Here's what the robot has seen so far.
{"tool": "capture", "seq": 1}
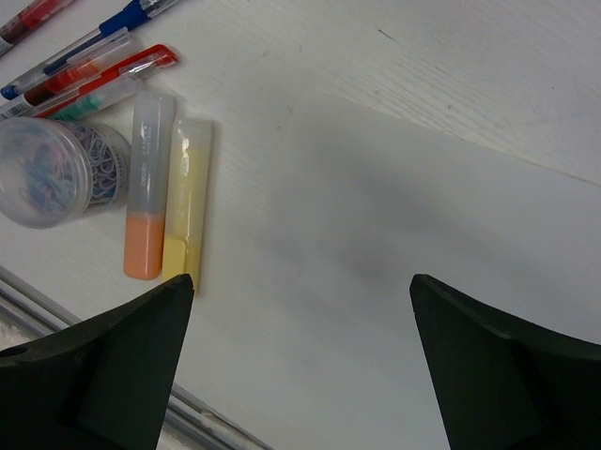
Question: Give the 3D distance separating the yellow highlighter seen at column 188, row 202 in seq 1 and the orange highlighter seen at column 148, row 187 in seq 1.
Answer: My estimate is 2.7cm.

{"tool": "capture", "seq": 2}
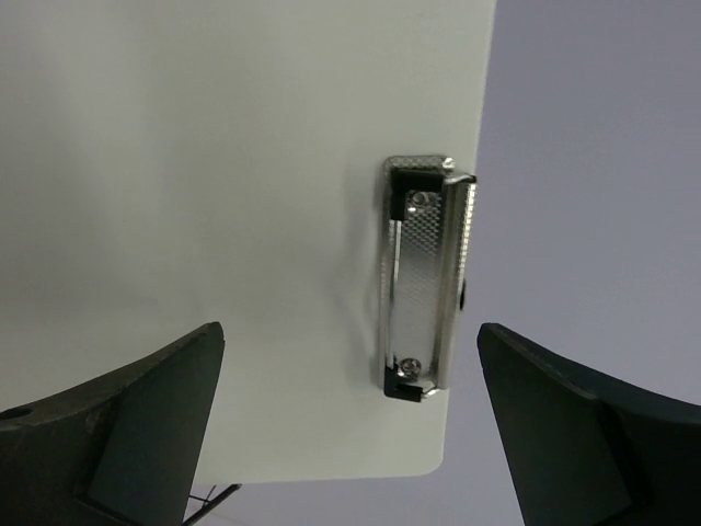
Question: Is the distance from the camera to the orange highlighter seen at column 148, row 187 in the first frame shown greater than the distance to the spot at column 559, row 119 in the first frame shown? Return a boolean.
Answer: true

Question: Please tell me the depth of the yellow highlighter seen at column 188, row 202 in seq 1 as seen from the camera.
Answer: Roughly 22.5cm.

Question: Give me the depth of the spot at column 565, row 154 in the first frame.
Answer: Its depth is about 19.3cm.

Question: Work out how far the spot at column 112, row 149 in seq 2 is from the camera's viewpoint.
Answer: The spot at column 112, row 149 in seq 2 sits about 12.4cm away.

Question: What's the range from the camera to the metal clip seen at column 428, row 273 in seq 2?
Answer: Somewhere near 15.2cm.

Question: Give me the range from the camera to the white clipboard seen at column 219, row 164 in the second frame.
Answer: Roughly 12.9cm.

